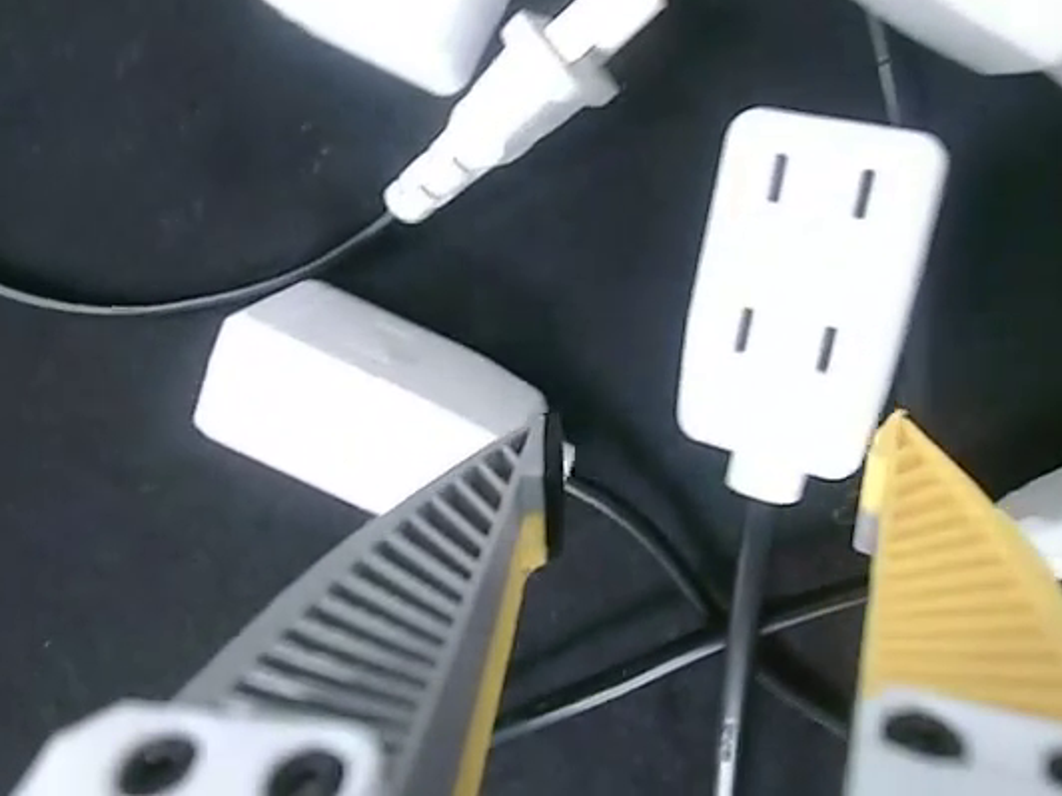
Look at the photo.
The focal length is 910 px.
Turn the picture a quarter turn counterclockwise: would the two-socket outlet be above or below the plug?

above

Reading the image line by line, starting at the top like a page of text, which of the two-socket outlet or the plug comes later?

the two-socket outlet

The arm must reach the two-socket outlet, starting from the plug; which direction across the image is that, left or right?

right

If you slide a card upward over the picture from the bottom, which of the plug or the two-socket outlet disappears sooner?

the two-socket outlet

